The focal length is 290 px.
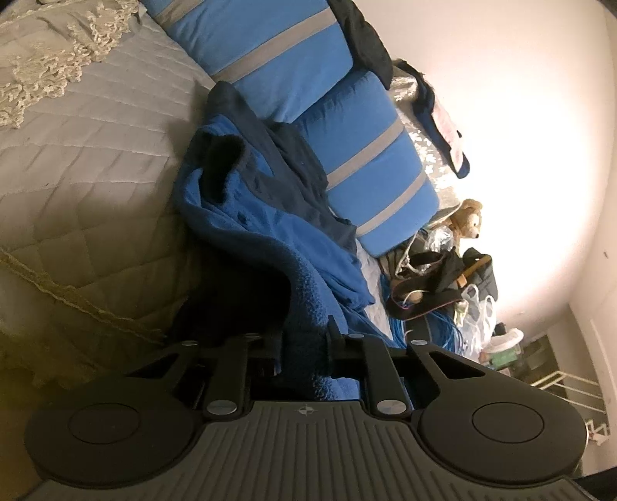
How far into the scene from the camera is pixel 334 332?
110 mm

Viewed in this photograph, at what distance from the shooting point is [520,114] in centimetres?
91.1

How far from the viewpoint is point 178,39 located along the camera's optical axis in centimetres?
38.7

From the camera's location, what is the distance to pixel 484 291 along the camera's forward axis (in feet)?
4.333

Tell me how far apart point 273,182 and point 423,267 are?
0.729 metres

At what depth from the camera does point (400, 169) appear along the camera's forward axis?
0.773 m

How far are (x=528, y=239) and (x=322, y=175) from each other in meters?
1.671

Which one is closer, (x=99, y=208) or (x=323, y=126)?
(x=99, y=208)

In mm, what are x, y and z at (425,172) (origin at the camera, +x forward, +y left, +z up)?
(851, -379, 282)

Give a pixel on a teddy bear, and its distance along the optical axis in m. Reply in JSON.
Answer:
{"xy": [464, 223], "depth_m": 1.212}

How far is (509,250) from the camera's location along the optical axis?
5.149 ft

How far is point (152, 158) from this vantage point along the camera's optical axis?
0.264m

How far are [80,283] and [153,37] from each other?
1.461 feet

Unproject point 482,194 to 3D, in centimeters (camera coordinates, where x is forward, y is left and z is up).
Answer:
(123.4, -87.8, 32.2)

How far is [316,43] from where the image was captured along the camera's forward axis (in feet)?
1.599

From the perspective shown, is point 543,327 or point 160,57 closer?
point 160,57

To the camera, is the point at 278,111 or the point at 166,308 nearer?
the point at 166,308

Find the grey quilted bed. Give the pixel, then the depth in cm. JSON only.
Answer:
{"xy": [89, 127], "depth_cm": 18.8}

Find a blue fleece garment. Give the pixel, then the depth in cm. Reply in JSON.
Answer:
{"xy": [270, 216], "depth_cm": 38.3}

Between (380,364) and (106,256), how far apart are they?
217 millimetres
